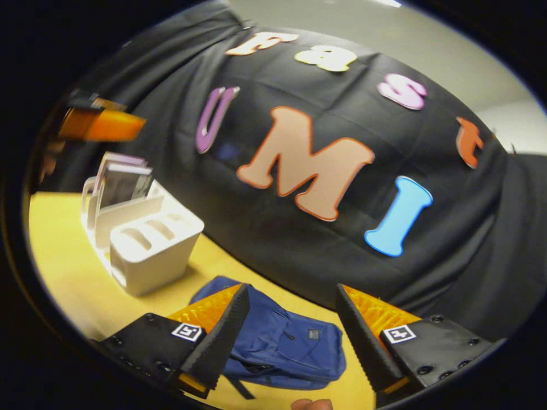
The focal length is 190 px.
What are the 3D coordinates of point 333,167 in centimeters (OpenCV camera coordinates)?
(17.6, -13.1, 51.7)

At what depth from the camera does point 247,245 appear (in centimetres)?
67.0

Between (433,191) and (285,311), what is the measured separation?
0.65 m

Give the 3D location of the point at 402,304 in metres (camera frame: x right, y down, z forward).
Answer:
(0.487, 0.449, 0.476)

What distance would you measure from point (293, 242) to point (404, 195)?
16.17 inches

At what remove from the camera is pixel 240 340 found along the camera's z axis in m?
0.28

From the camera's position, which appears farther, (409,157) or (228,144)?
(228,144)

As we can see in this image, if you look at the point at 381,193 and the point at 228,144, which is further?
the point at 228,144

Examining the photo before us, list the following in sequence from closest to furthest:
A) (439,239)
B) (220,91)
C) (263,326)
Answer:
(263,326) < (439,239) < (220,91)

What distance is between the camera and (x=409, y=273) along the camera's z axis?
18.63 inches

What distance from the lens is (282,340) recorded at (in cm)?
31.9

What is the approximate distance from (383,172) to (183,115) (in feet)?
2.70

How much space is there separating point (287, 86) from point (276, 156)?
0.30 m

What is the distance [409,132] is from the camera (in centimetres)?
43.1

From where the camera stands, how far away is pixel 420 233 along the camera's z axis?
1.512 ft

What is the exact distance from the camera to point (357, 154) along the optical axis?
48.9cm

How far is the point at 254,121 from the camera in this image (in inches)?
22.49

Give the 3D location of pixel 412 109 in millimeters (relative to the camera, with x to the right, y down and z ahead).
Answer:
(465, -394, 410)

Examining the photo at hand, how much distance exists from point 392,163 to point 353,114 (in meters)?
0.22

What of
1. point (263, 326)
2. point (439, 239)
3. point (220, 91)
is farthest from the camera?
point (220, 91)

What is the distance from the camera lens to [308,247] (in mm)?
584

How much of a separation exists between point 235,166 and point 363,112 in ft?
1.57
